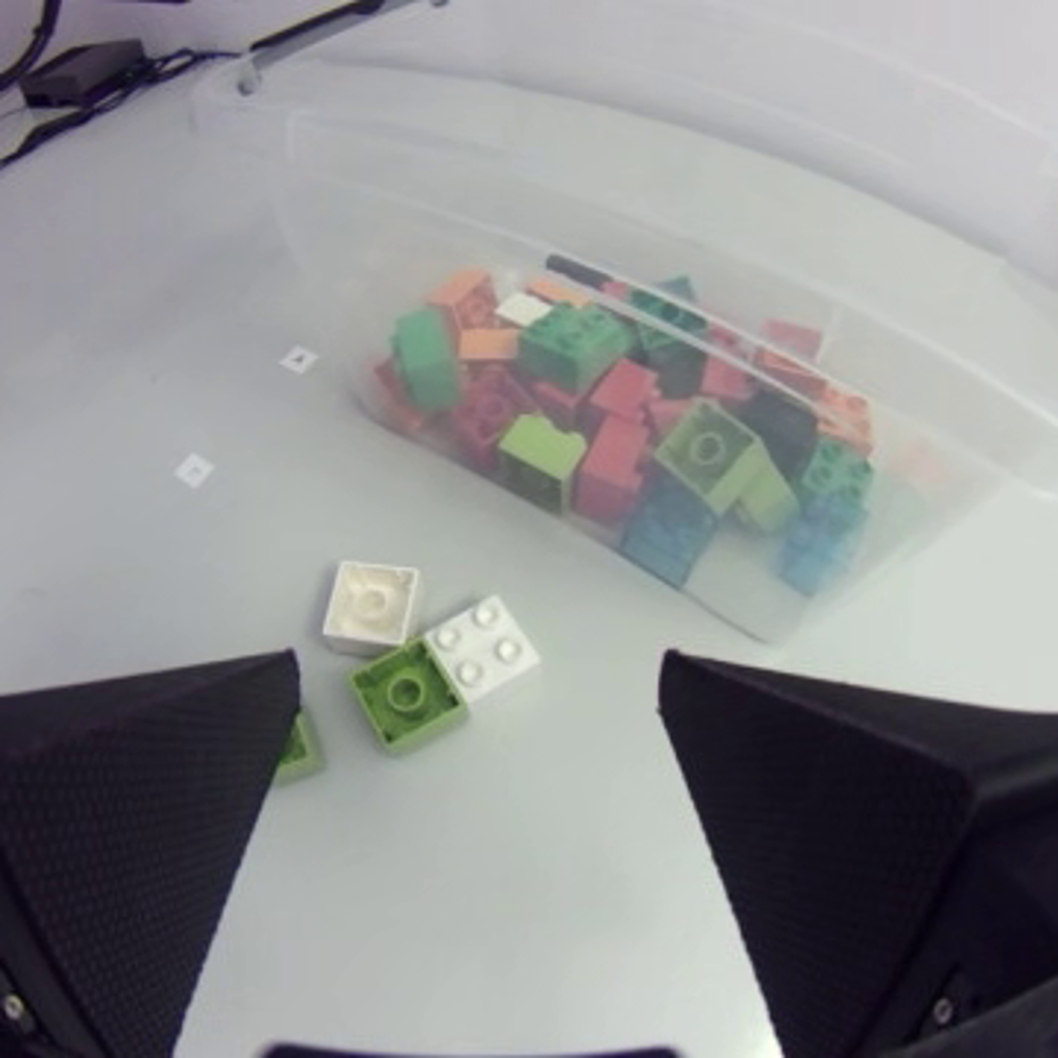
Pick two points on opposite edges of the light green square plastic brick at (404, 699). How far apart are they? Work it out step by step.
Actual size ≈ 3.2 cm
Opposite edges: (367, 718), (446, 679)
Apparent size = sqrt((446 - 367)^2 + (718 - 679)^2) = 88 px
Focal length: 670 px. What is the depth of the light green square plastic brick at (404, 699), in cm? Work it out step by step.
Depth = focal length * actual size / apparent size = 670 * 3.2 / 88 = 24.4 cm
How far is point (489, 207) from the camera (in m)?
0.137
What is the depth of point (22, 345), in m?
0.389
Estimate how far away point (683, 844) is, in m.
0.210
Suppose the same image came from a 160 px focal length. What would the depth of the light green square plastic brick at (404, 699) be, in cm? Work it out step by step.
Depth = focal length * actual size / apparent size = 160 * 3.2 / 88 = 5.8 cm
